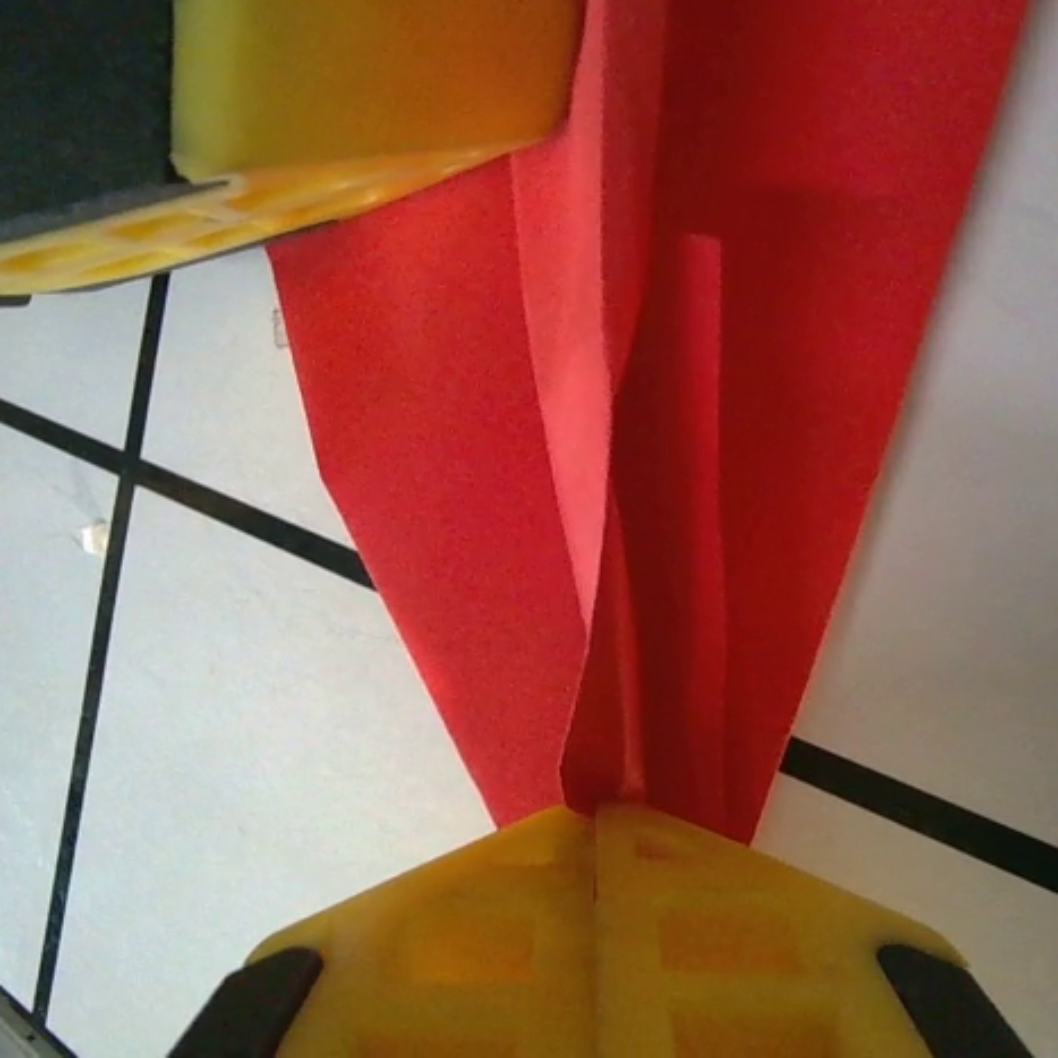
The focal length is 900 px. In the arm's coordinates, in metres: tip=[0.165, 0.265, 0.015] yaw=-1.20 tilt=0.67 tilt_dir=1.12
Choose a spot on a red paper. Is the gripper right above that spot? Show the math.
Red paper: at (606, 365)
Going straight down, the gripper lands at: (619, 835)
Error right in the picture: about 0.004 m
Error up in the picture: about 0.050 m
Picture right, in the arm's axes = (cos(yaw), sin(yaw)) = (cos(-1.20), sin(-1.20)) = (0.362, -0.932)
Picture up, in the arm's axes = (-sin(yaw), cos(yaw)) = (0.932, 0.362)
Move = error right * picture right + error up * picture up = 0.004 * (0.362, -0.932) + 0.050 * (0.932, 0.362) = (0.048, 0.014) m
Target = tip + move = (0.165, 0.265) + (0.048, 0.014) = (0.213, 0.279) m
Distance to move = sqrt(0.048^2 + 0.014^2) = 0.050 m
Lined up (within 0.02 m)? 0.050 >= 0.02, so no
